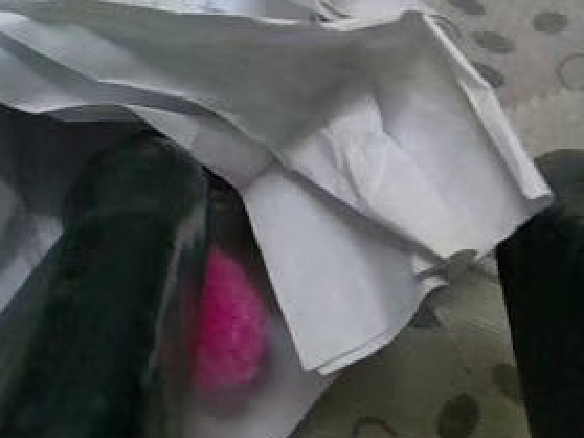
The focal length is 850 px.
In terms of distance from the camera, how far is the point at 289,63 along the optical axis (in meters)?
0.099

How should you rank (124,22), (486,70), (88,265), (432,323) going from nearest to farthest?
(88,265) → (124,22) → (432,323) → (486,70)

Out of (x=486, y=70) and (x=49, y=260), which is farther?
(x=486, y=70)

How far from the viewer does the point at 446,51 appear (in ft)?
0.315

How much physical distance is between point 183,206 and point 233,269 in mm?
25

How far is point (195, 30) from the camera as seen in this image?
0.097 meters

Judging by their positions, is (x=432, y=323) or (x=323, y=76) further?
(x=432, y=323)

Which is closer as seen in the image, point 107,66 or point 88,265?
point 88,265

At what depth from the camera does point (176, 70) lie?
0.099 m

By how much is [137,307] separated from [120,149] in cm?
3.2

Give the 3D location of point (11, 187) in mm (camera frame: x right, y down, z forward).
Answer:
(-35, -4, 105)

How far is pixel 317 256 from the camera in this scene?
103 mm

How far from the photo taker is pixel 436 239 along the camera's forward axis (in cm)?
9.4

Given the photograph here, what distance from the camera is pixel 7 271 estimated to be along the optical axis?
11.0 centimetres

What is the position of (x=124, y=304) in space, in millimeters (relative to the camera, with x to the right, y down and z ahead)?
(-13, 7, 67)

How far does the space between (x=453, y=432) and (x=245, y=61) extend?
58 millimetres

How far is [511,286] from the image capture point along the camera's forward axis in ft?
0.325

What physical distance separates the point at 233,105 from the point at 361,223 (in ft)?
0.067

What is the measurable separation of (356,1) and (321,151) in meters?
0.030

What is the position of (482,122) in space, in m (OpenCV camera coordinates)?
(0.021, -0.011, 0.093)

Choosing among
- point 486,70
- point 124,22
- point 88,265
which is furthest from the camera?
point 486,70

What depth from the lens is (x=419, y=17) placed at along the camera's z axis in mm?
97

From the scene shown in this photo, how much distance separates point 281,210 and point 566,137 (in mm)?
71
